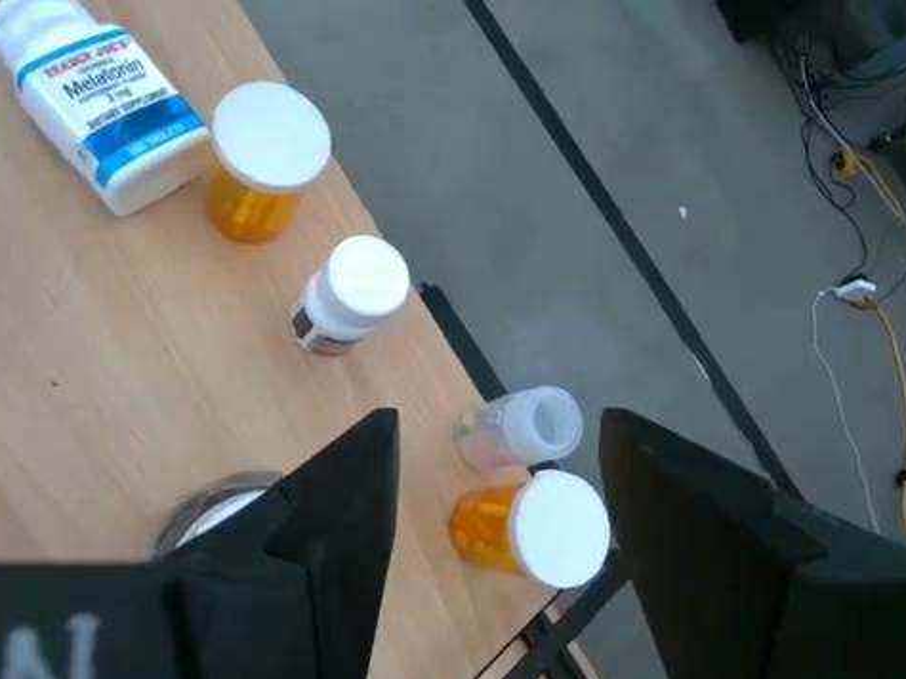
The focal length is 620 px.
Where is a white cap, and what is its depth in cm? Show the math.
Pixel: (267, 126)
Opposite edges: (220, 101), (319, 172)
Size in pixels = √((319 − 220)² + (172 − 101)²) = 122 px
Real size ≈ 4.5 cm
Distance from the camera = focal length × real size / size in pixels = 620 × 4.5 / 122 = 22.9 cm
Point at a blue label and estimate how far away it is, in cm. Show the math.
Pixel: (164, 121)
Opposite edges: (98, 159), (188, 104)
Size in pixels = √((188 − 98)² + (159 − 104)²) = 105 px
Real size ≈ 4.4 cm
Distance from the camera = focal length × real size / size in pixels = 620 × 4.4 / 105 = 26.0 cm
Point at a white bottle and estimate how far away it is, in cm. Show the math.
Pixel: (105, 107)
Opposite edges: (46, 132), (142, 52)
Size in pixels = √((142 − 46)² + (132 − 52)²) = 125 px
Real size ≈ 5.3 cm
Distance from the camera = focal length × real size / size in pixels = 620 × 5.3 / 125 = 26.3 cm
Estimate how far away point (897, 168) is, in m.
2.719
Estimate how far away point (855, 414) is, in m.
2.230
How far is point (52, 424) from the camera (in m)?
0.239
